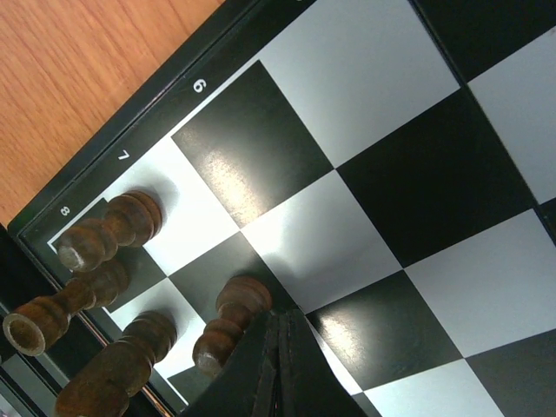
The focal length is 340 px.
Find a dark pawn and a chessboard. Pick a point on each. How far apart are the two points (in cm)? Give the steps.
Dark pawn: pixel (132, 221), depth: about 9.3 cm
Chessboard: pixel (352, 154), depth: about 8.1 cm
Gap across the image: about 6.0 cm
Depth gap = 9.3 - 8.1 = 1.2 cm
Total distance = sqrt(gap across the image^2 + depth gap^2) = sqrt(6.0^2 + 1.2^2) = 6.1 cm
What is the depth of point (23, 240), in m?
0.12
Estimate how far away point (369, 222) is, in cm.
8.6
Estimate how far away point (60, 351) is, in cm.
17.6
